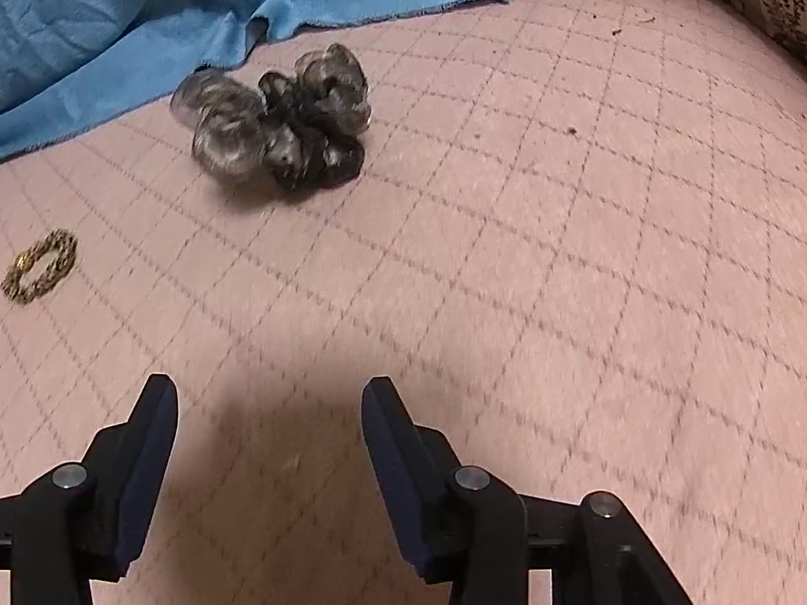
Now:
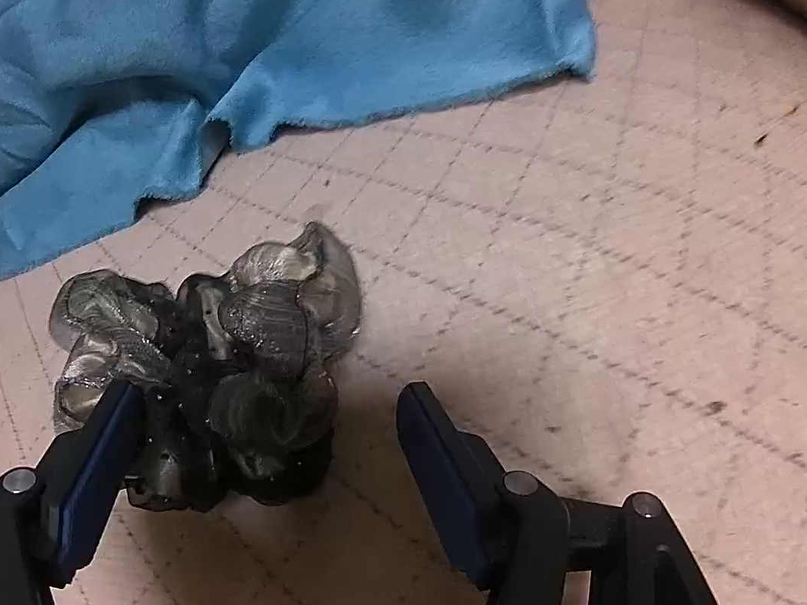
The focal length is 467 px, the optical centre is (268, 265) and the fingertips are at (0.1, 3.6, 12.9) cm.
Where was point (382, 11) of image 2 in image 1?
out of view
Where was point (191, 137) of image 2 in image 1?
[233, 32]
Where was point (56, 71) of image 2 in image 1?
out of view
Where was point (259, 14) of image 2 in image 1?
out of view
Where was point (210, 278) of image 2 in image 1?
[279, 75]
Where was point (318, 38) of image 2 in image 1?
out of view
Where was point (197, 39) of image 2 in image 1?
out of view
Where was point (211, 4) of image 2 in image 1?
out of view
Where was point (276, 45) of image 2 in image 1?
out of view
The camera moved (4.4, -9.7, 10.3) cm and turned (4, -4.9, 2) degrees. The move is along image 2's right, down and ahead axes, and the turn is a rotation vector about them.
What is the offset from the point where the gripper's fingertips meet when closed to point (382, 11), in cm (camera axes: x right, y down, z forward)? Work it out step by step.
Match in image 1: out of view, so can't triangulate
Depth by eye ≈ 23.8 cm
Right of the camera ≈ 6.7 cm
Down from the camera ≈ -14.9 cm
Offset = (right, down, depth) - fingertips = (6.7, -14.9, 23.8) - (0.1, 3.6, 12.9) = (6.6, -18.5, 10.9) cm
Between the fingers? no
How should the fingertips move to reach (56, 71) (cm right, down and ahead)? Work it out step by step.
Match in image 1: out of view, so can't triangulate
Depth by eye ≈ 27.4 cm
Right of the camera ≈ -14.4 cm
Down from the camera ≈ -13.2 cm
Offset = (right, down, depth) - fingertips = (-14.4, -13.2, 27.4) - (0.1, 3.6, 12.9) = (-14.5, -16.8, 14.5) cm
Between the fingers? no
